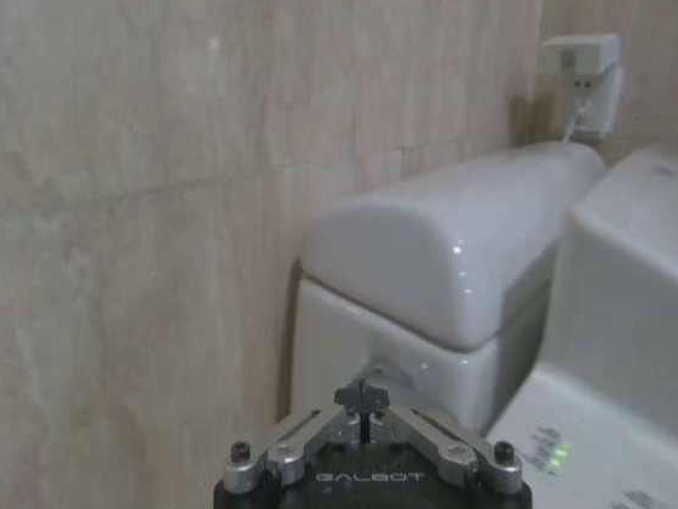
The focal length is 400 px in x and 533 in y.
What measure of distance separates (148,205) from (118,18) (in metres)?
0.081

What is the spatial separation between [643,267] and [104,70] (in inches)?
11.74

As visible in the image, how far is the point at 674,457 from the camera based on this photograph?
185mm

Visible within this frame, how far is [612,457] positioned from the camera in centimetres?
18.1

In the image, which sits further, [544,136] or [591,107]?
[544,136]

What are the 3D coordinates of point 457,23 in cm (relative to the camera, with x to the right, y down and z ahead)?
(16.0, -23.4, 53.6)

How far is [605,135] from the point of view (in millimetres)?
736

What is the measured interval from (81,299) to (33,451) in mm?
67

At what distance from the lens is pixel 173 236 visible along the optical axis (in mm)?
267

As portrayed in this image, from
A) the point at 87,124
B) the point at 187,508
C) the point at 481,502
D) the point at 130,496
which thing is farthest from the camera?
the point at 187,508

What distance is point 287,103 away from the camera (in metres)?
0.330

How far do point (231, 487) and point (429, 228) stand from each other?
0.174 metres

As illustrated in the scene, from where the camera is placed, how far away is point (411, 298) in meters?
0.258

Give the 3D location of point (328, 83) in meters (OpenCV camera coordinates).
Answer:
(-0.009, -0.117, 0.363)

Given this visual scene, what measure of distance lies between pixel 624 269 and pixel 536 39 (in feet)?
2.360

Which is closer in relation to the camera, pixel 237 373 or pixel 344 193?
pixel 237 373

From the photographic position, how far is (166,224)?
0.861ft

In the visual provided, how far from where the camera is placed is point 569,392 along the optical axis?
0.215 m

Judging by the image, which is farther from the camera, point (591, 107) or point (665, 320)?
point (591, 107)

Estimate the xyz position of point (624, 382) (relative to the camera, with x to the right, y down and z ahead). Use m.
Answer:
(0.150, 0.050, 0.201)

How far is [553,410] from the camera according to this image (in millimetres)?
202

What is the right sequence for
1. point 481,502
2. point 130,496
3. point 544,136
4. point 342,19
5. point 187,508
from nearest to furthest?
point 481,502
point 130,496
point 187,508
point 342,19
point 544,136

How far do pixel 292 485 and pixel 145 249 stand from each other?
179 millimetres
